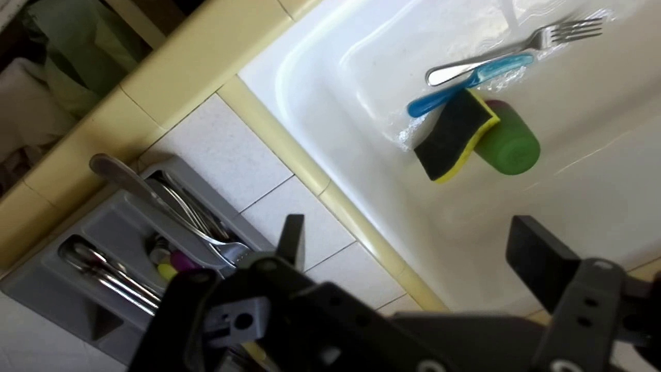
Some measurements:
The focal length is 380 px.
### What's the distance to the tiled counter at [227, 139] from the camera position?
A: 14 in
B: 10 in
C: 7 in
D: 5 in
A

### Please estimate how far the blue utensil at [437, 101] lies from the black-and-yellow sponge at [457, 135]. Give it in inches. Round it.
2 in

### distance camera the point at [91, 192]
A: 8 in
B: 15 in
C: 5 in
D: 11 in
B

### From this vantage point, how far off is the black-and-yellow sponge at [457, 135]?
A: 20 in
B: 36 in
A

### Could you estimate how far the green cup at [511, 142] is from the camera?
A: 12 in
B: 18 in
B

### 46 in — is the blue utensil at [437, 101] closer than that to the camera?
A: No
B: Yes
B

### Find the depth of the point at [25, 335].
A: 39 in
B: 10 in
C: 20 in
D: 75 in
C

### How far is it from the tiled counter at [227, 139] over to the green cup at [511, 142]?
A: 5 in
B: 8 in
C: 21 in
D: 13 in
D

